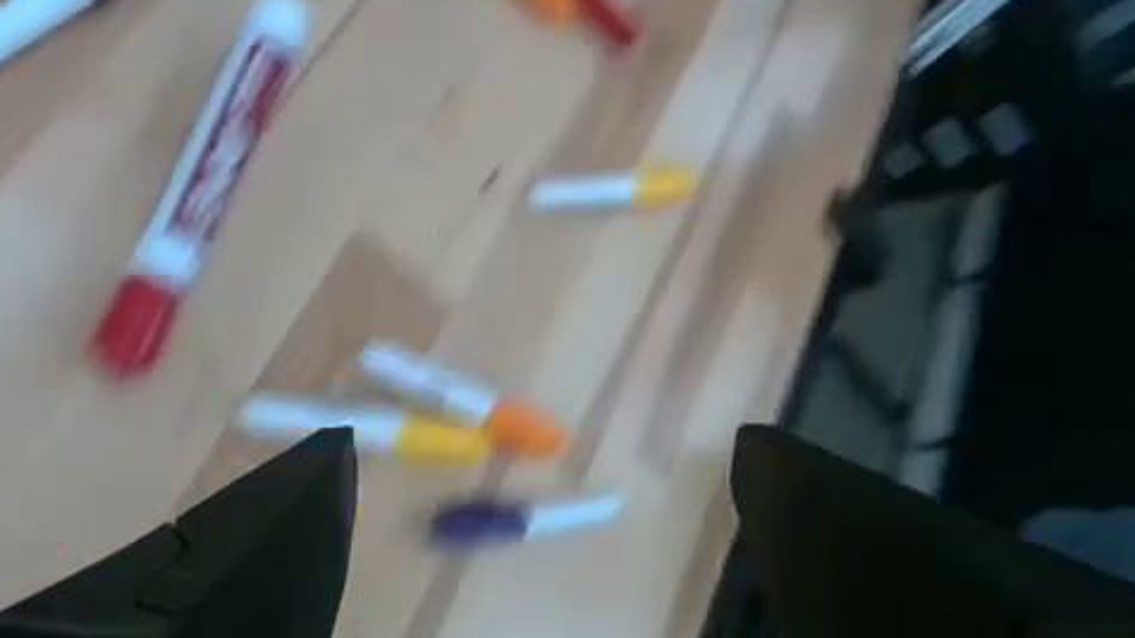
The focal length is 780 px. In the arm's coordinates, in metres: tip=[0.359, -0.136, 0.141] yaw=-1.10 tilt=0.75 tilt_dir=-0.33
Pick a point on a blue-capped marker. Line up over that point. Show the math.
Blue-capped marker: at (486, 522)
Going straight down, the gripper lands at: (239, 455)
Offset right in the picture ~ 0.086 m
Offset up in the picture ~ -0.023 m
Picture right, in the arm's axes = (cos(yaw), sin(yaw)) = (cos(-1.10), sin(-1.10)) = (0.454, -0.891)
Picture up, in the arm's axes = (-sin(yaw), cos(yaw)) = (0.891, 0.454)
Move = offset right * picture right + offset up * picture up = 0.086 * (0.454, -0.891) + (-0.023) * (0.891, 0.454) = (0.019, -0.087) m
Target = tip + move = (0.359, -0.136) + (0.019, -0.087) = (0.378, -0.223) m
Length of the move = sqrt(0.019**2 + (-0.087)**2) = 0.089 m
Lined up already (within 0.02 m)? 0.089 >= 0.02, so no
